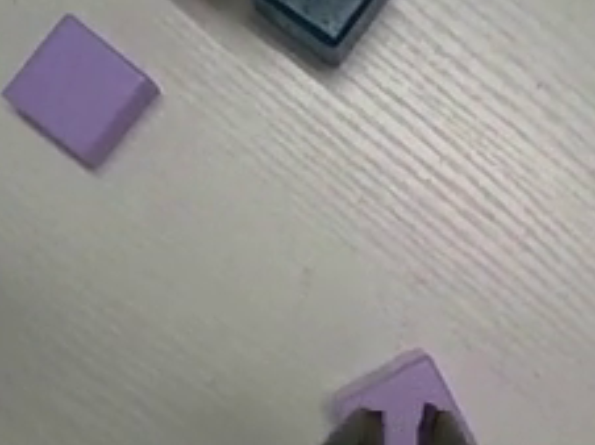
Gust hitting the lilac cube near 80,93 on its outward-facing side: would it move left or right in the photo? right
Which image half, right or left, should the arm drop a lid in so it is on the other side from the lilac cube near 80,93? right
